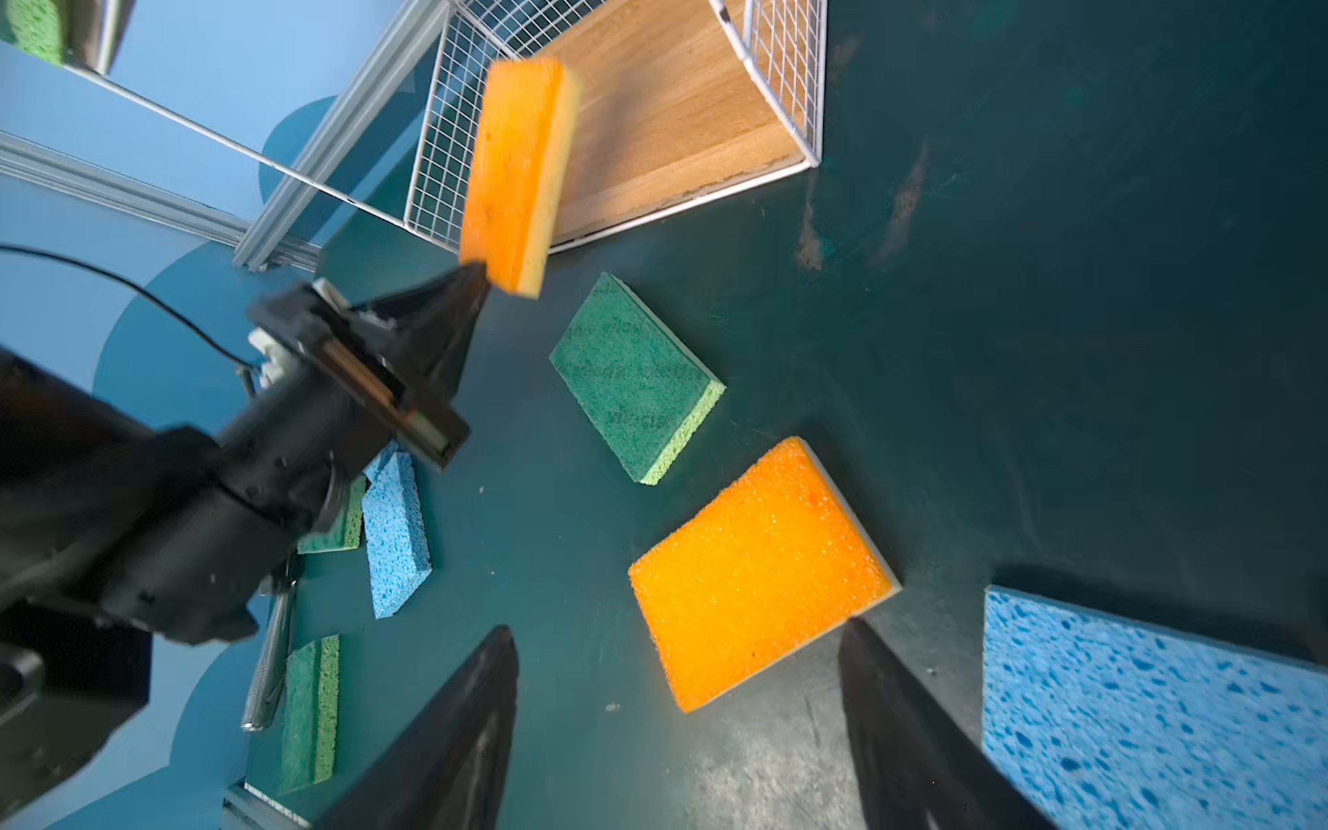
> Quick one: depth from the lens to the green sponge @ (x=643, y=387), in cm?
Approximately 27.1 centimeters.
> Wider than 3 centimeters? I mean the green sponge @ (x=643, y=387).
Yes
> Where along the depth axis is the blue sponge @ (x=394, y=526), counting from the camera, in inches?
Roughly 17.0 inches.
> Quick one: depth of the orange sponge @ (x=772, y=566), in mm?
About 207 millimeters from the camera.
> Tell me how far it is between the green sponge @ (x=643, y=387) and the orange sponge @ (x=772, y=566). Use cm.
Somewhere around 11.5 centimeters.
